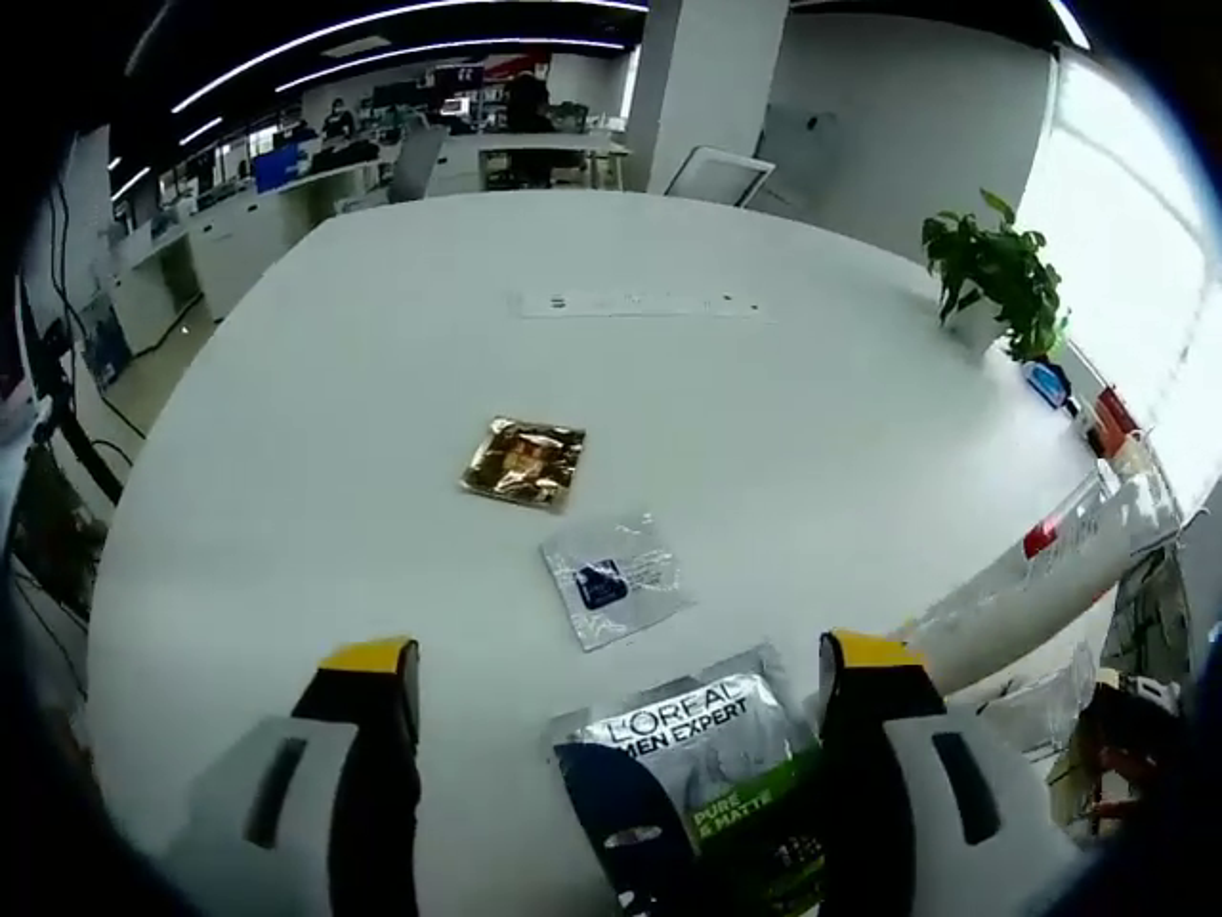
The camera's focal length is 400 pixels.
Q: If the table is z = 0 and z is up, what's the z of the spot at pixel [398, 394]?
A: roughly 0.0 centimeters
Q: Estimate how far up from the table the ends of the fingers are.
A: roughly 6.8 centimeters
